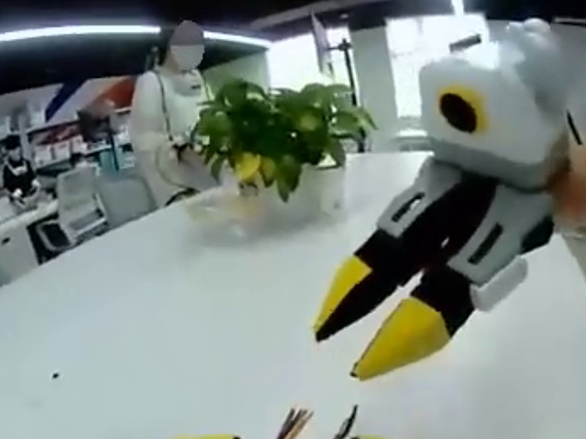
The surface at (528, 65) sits 13.5cm from the camera.
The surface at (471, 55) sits 15.6cm from the camera.
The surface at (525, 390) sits 22.9cm from the camera.
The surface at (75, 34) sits 359.9cm from the camera.
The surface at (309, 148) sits 71.2cm from the camera.
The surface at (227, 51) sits 585.8cm from the camera.
